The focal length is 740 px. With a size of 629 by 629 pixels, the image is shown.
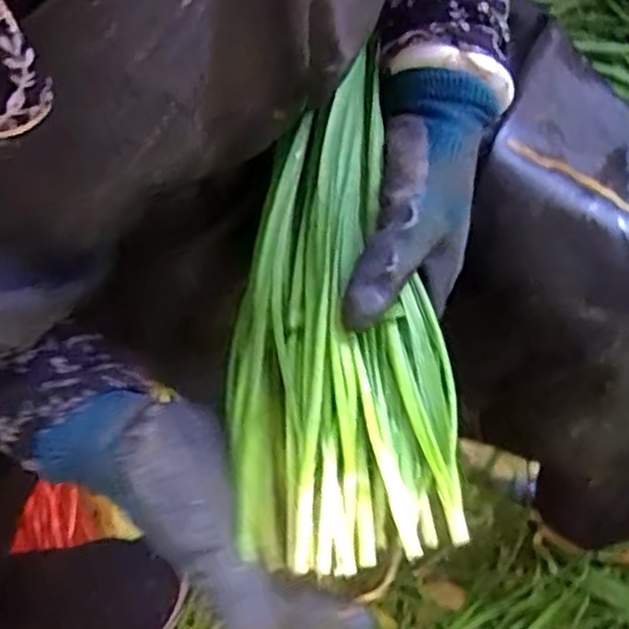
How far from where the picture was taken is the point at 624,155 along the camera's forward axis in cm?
45.4

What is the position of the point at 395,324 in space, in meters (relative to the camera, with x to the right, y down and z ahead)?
(0.042, 0.005, 0.375)

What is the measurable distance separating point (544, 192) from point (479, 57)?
0.312 feet

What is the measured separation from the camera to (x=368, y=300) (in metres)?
0.353

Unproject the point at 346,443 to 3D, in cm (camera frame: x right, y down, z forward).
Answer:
(1.6, 6.3, 36.0)

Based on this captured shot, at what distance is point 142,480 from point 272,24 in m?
0.208

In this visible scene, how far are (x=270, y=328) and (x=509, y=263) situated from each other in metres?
0.165

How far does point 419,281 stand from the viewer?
38.7 centimetres

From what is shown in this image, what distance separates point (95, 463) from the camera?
0.354 meters

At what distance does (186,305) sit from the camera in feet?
1.539

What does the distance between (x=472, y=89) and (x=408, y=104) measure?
0.035 metres

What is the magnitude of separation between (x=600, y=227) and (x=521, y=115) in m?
0.086

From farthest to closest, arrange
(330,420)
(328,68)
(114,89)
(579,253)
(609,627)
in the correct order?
(609,627) → (579,253) → (330,420) → (328,68) → (114,89)

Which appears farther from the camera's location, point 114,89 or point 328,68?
point 328,68

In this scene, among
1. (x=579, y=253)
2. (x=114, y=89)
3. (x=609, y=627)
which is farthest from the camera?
(x=609, y=627)

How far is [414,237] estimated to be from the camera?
0.353 metres

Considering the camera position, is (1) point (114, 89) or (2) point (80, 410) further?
(2) point (80, 410)

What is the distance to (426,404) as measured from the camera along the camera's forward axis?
369 millimetres

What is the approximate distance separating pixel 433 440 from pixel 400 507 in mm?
36

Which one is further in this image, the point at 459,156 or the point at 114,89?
the point at 459,156

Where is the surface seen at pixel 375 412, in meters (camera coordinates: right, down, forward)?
(0.030, 0.048, 0.364)

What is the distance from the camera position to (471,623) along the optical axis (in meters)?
0.740

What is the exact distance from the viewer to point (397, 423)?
1.210 ft
